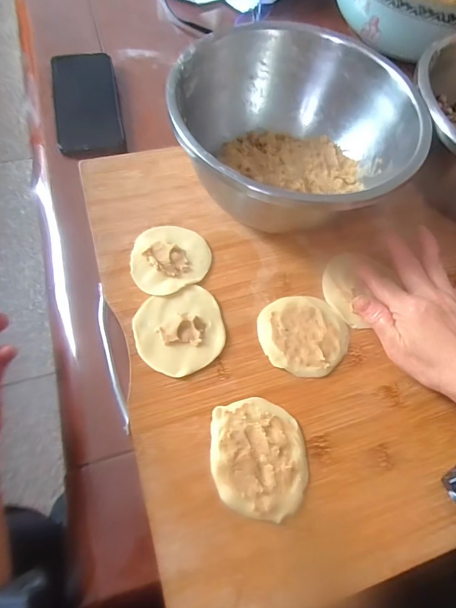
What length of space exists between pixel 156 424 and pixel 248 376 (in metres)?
0.086

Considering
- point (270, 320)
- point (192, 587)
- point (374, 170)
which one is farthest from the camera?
point (374, 170)

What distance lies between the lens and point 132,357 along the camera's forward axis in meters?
0.322

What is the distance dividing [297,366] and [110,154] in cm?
31.8

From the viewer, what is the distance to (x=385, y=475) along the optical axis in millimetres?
300

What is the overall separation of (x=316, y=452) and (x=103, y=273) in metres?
0.246

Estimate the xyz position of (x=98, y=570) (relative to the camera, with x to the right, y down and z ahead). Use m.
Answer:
(-0.097, 0.199, 0.280)

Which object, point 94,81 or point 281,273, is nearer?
point 281,273

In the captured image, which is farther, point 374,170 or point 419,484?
point 374,170

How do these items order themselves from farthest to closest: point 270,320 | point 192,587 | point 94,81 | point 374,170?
point 94,81 > point 374,170 > point 270,320 > point 192,587

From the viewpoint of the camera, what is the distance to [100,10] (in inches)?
21.35

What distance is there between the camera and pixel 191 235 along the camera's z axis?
1.246ft

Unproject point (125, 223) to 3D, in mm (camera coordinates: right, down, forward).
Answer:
(-104, -82, 381)

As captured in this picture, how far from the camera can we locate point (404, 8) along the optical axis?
1.581 ft

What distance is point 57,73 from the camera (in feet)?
1.561

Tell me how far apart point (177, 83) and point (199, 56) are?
4.7 centimetres

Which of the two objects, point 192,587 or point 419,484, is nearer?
point 192,587

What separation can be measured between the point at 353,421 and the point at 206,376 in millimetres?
130

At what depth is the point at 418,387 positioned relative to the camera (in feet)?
1.094

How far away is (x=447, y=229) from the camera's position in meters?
0.412

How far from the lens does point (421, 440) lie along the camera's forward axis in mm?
315

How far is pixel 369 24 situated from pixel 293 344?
1.599 ft

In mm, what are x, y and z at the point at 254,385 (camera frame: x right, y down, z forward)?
(23, 70, 321)
